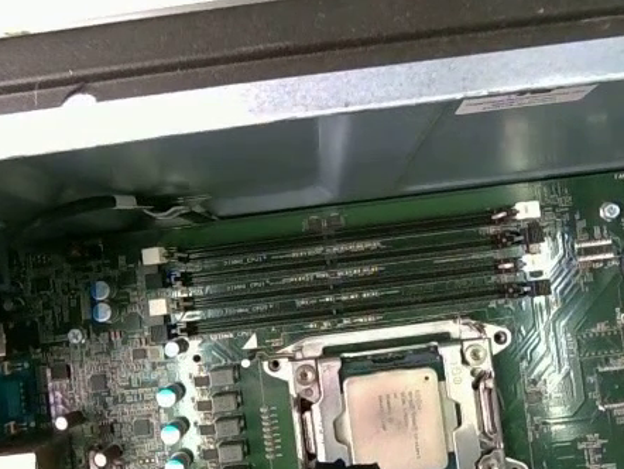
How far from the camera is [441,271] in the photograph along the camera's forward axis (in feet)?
0.753

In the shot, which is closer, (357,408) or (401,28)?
(401,28)

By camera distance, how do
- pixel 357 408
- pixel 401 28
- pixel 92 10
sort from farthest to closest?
pixel 92 10 → pixel 357 408 → pixel 401 28

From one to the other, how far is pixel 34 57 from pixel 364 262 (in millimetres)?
162

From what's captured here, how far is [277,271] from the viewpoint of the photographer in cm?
23.2

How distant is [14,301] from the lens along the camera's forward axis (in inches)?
9.08

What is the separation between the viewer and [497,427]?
0.220 meters

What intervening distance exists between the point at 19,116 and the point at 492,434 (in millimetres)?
201

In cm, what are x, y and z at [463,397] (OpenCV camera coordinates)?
(6.1, 6.5, 21.9)

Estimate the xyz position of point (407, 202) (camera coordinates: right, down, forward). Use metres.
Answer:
(0.039, -0.013, 0.233)

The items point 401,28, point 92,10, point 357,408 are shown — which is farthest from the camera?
point 92,10

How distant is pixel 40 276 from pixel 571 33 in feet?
0.725

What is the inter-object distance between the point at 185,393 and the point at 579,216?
180 millimetres

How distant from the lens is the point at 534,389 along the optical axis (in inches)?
8.88

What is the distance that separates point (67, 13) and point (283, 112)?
231 mm

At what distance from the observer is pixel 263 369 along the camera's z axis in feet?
0.754

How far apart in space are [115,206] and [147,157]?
0.044 meters

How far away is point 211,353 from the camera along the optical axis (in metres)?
0.230

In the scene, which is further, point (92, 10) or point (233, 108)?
point (92, 10)

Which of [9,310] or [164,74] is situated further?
[9,310]

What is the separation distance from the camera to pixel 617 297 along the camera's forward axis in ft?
0.750

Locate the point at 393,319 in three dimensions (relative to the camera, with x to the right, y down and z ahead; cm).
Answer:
(3.4, 3.5, 22.9)

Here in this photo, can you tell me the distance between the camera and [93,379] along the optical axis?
230mm
